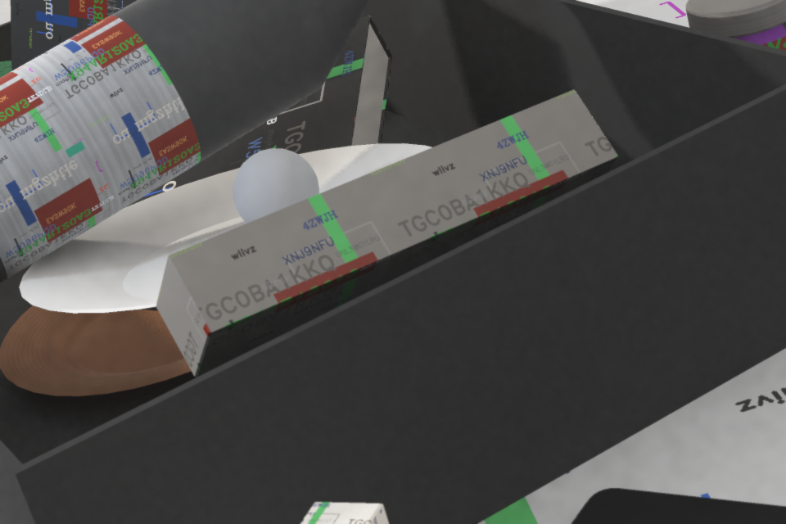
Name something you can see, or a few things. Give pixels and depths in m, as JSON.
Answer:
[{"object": "ball", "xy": [273, 182], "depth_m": 0.873}]

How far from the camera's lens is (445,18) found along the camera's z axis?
1095mm

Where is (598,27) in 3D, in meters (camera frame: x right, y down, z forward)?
(0.108, -0.123, 0.949)

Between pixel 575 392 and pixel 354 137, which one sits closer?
pixel 575 392

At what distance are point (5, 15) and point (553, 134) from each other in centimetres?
418.9

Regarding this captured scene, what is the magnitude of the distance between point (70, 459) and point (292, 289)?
11.7cm

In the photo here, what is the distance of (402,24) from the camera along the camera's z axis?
115.1 cm

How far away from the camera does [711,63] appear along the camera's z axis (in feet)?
2.868

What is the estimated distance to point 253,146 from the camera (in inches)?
39.99

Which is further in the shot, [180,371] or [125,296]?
[180,371]

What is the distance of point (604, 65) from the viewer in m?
0.960

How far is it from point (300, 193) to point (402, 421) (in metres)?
0.182

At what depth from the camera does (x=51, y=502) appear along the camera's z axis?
66.3 centimetres

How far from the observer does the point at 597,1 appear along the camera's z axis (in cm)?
132.9

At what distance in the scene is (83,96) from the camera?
0.881 meters

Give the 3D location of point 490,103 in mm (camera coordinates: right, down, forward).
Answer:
(59, -96, 1092)

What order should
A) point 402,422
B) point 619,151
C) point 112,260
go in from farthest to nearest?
point 619,151, point 112,260, point 402,422

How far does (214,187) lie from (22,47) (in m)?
0.180
